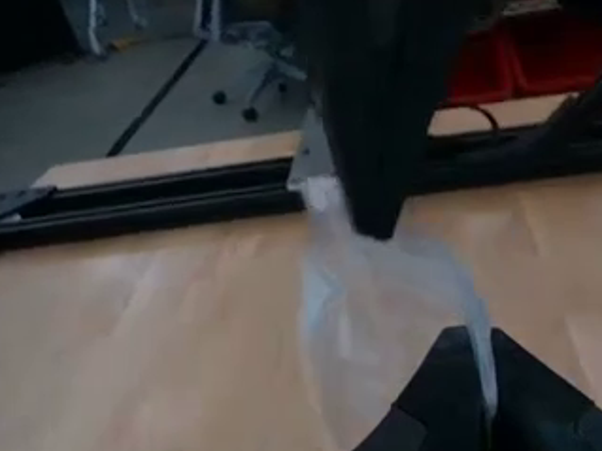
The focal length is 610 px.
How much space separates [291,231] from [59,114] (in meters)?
3.36

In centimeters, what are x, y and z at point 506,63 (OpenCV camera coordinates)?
(60.9, -48.4, 175.1)

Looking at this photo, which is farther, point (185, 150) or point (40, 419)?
point (185, 150)

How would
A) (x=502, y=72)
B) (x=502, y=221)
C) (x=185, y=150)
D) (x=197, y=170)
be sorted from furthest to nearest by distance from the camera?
(x=502, y=72), (x=185, y=150), (x=197, y=170), (x=502, y=221)

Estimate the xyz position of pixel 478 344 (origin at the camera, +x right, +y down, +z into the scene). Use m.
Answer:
(0.028, 0.019, 0.091)

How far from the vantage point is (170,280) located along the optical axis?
19.45 inches

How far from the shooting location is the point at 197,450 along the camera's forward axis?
34.1 cm

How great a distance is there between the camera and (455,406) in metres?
0.07

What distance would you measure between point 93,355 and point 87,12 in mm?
4927

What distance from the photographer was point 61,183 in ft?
2.22

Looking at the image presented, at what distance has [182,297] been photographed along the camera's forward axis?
1.542 ft

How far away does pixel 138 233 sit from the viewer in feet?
1.87

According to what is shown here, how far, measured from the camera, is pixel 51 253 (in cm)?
57.3

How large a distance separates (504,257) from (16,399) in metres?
0.33

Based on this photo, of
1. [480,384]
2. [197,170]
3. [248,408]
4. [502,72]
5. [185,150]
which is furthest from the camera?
[502,72]

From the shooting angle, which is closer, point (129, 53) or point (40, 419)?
point (40, 419)

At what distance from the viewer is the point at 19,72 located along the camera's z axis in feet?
14.49

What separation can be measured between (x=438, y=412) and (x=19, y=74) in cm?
481.2

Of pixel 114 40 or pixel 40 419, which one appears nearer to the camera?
pixel 40 419

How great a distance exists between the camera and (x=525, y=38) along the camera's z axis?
1.76 m

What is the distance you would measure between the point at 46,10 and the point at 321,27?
474.3 centimetres

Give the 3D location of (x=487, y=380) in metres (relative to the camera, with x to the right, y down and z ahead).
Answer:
(0.025, 0.021, 0.078)

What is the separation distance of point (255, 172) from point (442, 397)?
519 mm
